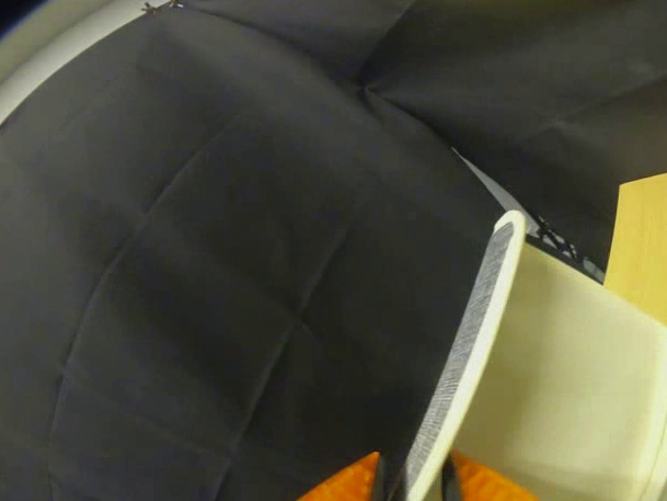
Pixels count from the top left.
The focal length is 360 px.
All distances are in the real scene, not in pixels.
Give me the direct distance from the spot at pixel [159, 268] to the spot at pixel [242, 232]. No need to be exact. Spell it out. Twenty centimetres.
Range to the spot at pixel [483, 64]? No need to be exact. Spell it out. Fifty-eight centimetres.
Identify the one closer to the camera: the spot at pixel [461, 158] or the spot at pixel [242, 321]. The spot at pixel [242, 321].
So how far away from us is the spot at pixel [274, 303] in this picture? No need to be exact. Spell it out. Seventy-five centimetres.
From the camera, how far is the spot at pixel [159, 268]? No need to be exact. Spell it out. Seventy centimetres.
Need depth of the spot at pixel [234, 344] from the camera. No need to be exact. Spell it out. Seventy centimetres.
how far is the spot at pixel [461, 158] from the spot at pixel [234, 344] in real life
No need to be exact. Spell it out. Seventy-six centimetres.
